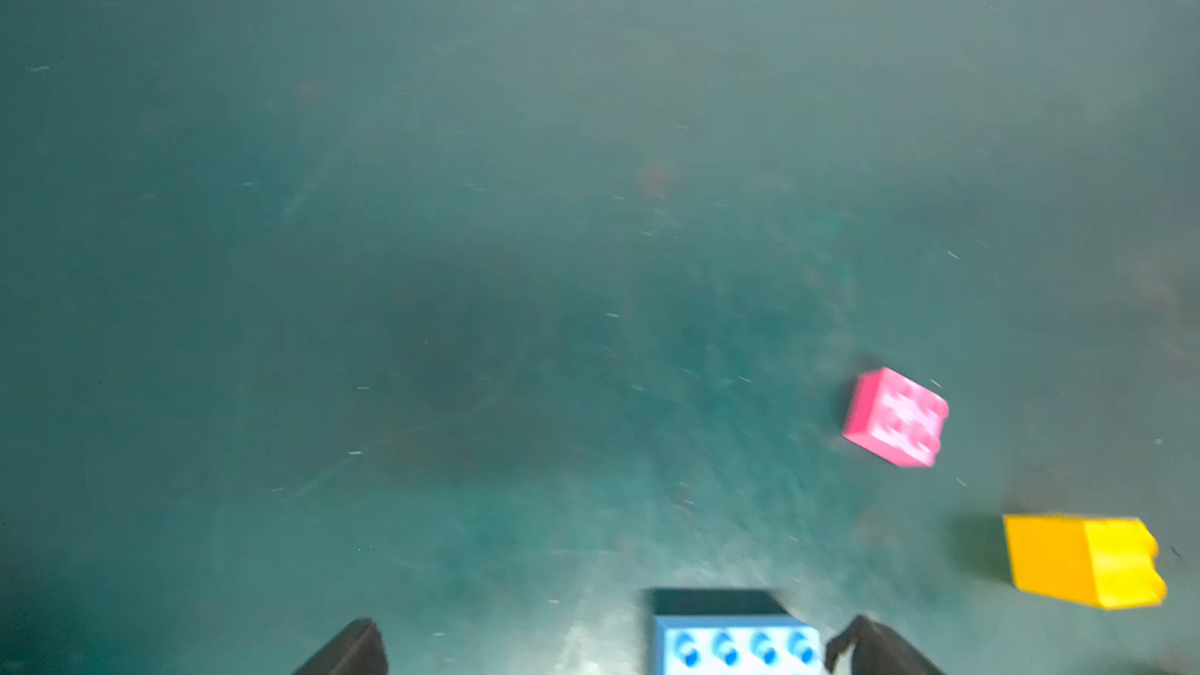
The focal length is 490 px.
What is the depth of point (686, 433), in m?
0.220
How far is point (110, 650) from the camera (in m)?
0.167
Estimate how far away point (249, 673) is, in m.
0.173
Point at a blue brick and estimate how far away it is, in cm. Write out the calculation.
Location: (738, 665)
Edge pixels: (653, 668), (819, 667)
Size in the image = √((819 - 653)² + (668 - 667)²) = 166 px
Real size ≈ 6.6 cm
Distance = focal length · real size / size in the image = 490 · 6.6 / 166 = 19.5 cm
